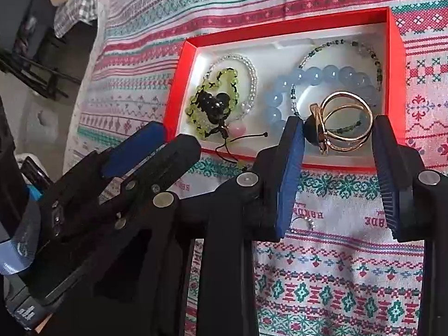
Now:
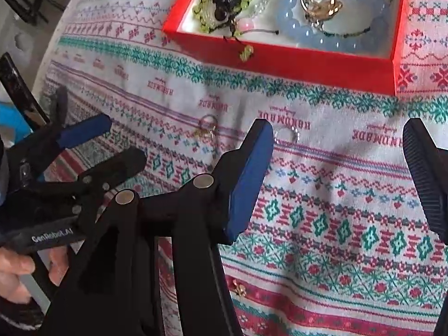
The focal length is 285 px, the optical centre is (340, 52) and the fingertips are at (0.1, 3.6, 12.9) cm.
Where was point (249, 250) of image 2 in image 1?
[287, 327]
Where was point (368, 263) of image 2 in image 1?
[396, 333]
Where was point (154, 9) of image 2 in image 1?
[154, 104]
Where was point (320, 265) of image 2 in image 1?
out of view
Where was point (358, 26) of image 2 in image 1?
[350, 119]
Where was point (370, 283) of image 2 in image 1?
out of view
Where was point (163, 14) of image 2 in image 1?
[163, 108]
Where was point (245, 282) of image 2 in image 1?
out of view
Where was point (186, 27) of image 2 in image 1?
[183, 130]
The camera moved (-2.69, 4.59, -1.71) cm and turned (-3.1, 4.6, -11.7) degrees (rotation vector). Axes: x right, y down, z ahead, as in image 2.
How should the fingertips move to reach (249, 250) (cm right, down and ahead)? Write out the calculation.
Match in image 1: (287, 327)
Lens distortion: too large to triangulate
Depth ≈ 15.5 cm
Right of the camera ≈ -6.3 cm
Down from the camera ≈ 13.7 cm
From the fingertips = (right, down, depth) − fingertips = (-6.3, 13.7, 15.5) − (0.1, 3.6, 12.9) = (-6.4, 10.1, 2.6) cm
Would closing now pinch that exact spot? no
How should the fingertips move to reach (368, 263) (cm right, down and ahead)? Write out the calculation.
Match in image 1: (396, 333)
Lens distortion: too large to triangulate
Depth ≈ 13.9 cm
Right of the camera ≈ 1.7 cm
Down from the camera ≈ 12.9 cm
From the fingertips = (right, down, depth) − fingertips = (1.7, 12.9, 13.9) − (0.1, 3.6, 12.9) = (1.6, 9.3, 1.0) cm
Would closing now pinch that exact spot? no
